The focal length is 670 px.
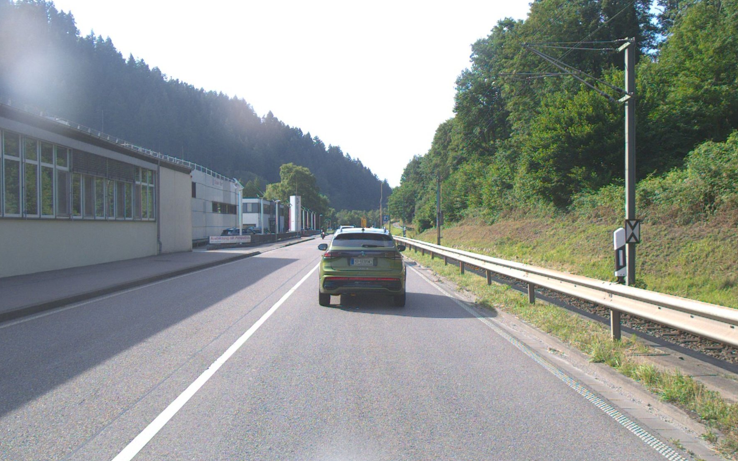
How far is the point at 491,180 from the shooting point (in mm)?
67275

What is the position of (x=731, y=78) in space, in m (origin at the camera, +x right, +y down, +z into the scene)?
(24.94, -9.95, 45.88)

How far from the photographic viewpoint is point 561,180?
1777 inches

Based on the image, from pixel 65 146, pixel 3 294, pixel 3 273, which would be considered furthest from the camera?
pixel 65 146

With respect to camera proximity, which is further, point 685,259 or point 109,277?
point 685,259

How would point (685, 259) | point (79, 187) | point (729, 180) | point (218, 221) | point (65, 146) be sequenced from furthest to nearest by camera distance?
1. point (218, 221)
2. point (729, 180)
3. point (685, 259)
4. point (79, 187)
5. point (65, 146)

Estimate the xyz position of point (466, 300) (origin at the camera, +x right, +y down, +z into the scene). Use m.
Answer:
(2.14, 1.47, 14.64)

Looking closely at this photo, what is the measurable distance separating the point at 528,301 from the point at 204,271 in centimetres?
1328

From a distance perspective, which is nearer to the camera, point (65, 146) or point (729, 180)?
point (65, 146)

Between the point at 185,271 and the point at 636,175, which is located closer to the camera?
the point at 185,271

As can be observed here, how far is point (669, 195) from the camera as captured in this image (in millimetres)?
28876

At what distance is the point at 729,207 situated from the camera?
2620cm

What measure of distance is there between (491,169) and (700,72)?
1128 inches

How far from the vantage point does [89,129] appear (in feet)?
76.4

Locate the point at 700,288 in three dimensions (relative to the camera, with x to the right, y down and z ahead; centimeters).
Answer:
(1078, 179, 2178)

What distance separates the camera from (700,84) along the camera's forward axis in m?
46.9

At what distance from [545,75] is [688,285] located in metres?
8.19

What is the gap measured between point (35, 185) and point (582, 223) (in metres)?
31.6

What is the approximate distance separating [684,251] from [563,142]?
64.4ft

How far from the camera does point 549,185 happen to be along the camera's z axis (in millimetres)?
45393

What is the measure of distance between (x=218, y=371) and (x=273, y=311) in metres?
5.13

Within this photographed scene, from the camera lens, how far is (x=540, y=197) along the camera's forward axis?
1902 inches

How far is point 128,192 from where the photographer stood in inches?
1055
